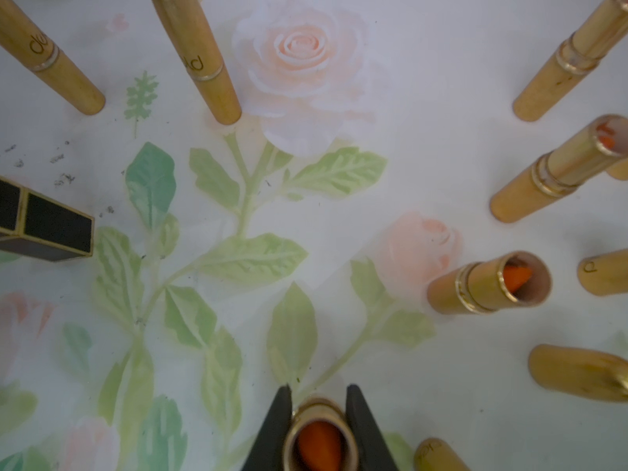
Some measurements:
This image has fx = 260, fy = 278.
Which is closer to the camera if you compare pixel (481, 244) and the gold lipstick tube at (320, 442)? the gold lipstick tube at (320, 442)
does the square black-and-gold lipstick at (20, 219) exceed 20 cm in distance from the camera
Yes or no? no
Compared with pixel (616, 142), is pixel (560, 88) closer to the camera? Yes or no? no
